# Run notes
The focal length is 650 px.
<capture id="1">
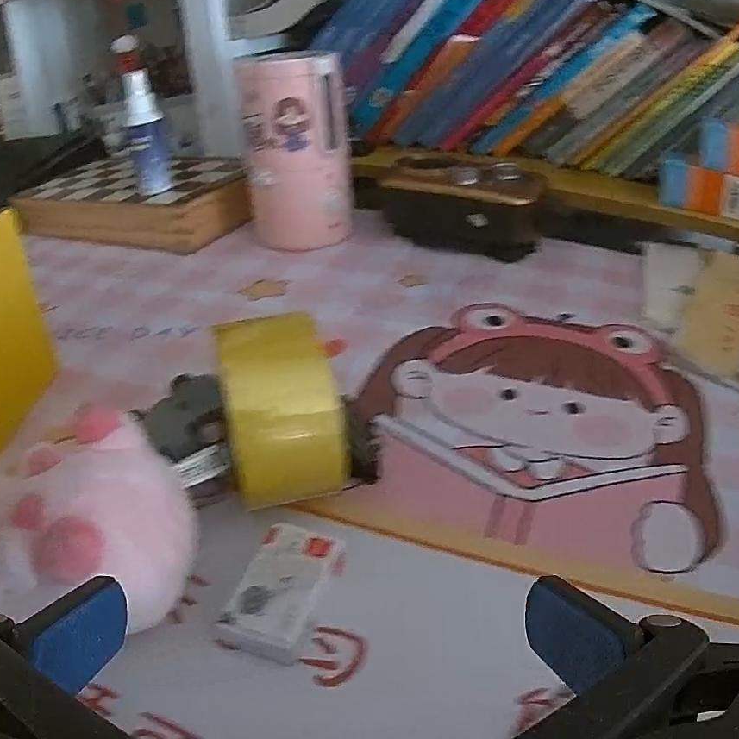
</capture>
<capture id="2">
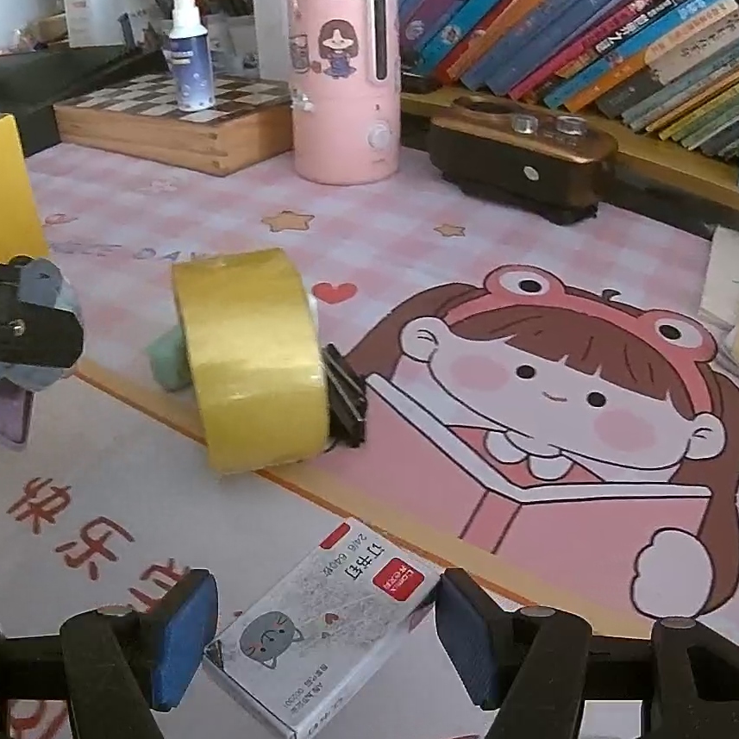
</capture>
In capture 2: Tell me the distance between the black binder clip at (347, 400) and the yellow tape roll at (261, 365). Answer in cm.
Approximately 6.9 cm.

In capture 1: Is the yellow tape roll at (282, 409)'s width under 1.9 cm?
No.

